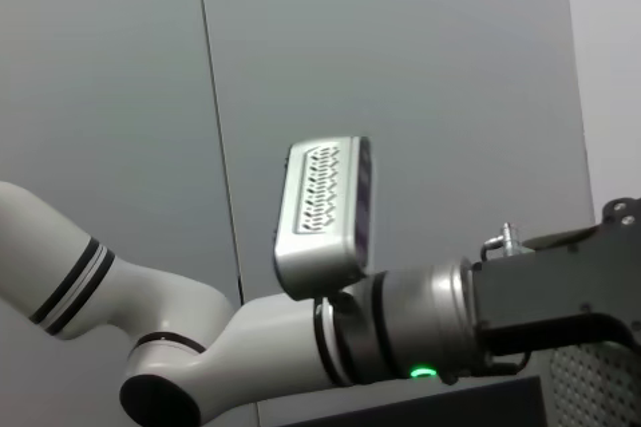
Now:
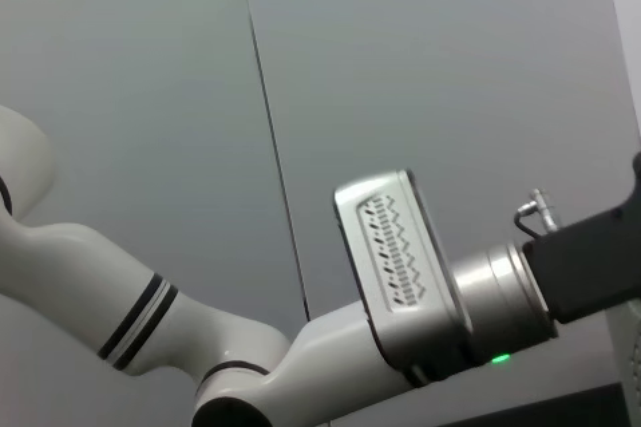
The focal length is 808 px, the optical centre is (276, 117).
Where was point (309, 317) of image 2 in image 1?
[243, 301]
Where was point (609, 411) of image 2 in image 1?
[530, 403]
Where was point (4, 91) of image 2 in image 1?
out of view
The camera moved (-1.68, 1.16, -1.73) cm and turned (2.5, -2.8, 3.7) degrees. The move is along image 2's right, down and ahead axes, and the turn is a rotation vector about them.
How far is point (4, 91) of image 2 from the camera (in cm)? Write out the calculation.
In image 1: out of view, so can't triangulate
Estimated depth ≈ 83.7 cm
